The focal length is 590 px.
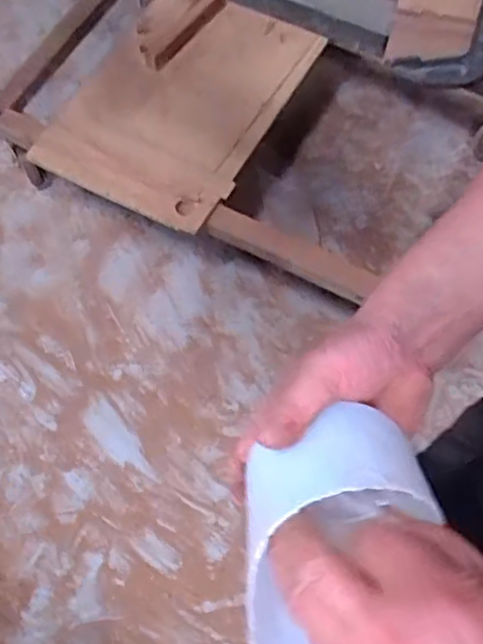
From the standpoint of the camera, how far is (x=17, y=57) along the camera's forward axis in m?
1.797

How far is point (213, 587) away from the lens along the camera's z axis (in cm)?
113.9

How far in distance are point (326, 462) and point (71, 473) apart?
1.080 metres

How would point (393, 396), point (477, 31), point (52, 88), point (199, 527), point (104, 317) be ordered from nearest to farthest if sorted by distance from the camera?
point (393, 396), point (477, 31), point (199, 527), point (104, 317), point (52, 88)

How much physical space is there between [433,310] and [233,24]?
1.425 m

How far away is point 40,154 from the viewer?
1.381 m

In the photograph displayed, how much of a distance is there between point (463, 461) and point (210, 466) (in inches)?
33.42

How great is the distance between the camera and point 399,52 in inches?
31.56

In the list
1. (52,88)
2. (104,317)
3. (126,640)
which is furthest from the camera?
(52,88)

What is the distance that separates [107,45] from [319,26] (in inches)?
46.87

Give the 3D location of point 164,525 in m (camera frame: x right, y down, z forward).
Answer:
(-0.165, 0.436, 1.186)

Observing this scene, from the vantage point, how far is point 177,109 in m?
1.516

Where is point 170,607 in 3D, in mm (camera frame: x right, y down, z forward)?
(-146, 588, 1113)

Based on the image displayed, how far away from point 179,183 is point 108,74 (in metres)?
0.443

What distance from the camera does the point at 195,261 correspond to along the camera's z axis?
59.59 inches

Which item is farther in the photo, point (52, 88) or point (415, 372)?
point (52, 88)

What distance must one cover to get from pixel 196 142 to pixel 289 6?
1.939 feet

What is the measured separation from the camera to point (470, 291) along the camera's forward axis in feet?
1.142

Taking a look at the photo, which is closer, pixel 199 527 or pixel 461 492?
pixel 461 492

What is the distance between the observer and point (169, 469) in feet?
4.066

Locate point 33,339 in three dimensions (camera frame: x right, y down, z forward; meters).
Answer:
(-0.489, 0.049, 1.383)

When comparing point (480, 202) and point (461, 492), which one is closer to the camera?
point (480, 202)

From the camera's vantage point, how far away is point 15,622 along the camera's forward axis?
42.15 inches
